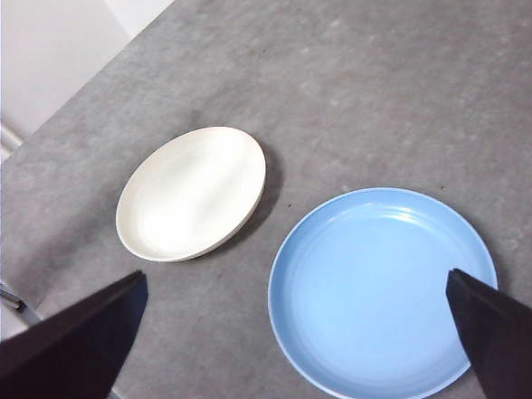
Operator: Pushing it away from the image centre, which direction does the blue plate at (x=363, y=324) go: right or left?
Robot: Right.
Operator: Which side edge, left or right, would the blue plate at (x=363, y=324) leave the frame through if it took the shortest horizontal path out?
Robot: Right.
